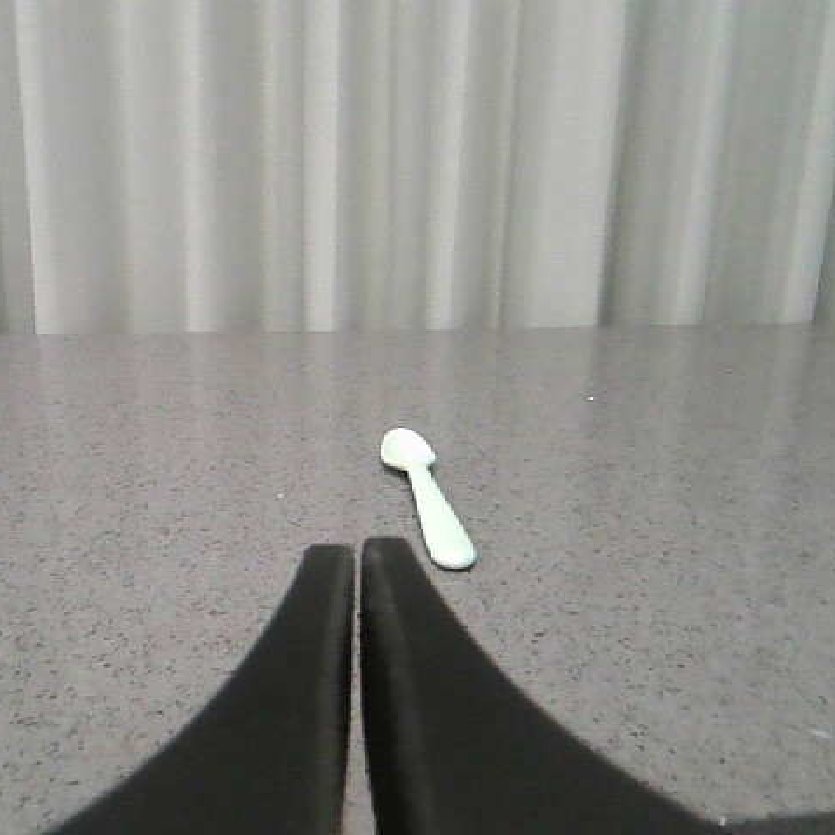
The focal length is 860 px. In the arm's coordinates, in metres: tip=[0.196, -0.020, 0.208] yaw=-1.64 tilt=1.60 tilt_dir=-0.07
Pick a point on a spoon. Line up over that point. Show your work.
Spoon: pixel (407, 451)
Going straight down, the gripper lands: below the image
Gap right in the image: about 0.044 m
Gap up in the image: about 0.367 m
Image right, in the arm's axes = (cos(yaw), sin(yaw)) = (cos(-1.64), sin(-1.64)) = (-0.069, -0.998)
Image up, in the arm's axes = (-sin(yaw), cos(yaw)) = (0.998, -0.069)
Move = gap right * image right + gap up * image up = 0.044 * (-0.069, -0.998) + 0.367 * (0.998, -0.069) = (0.363, -0.069) m
Goal = tip + move = (0.196, -0.020) + (0.363, -0.069) = (0.559, -0.089) m
Length of the move = sqrt(0.363^2 + (-0.069)^2) = 0.369 m
Already lined up (within 0.02 m)? 0.369 >= 0.02, so no
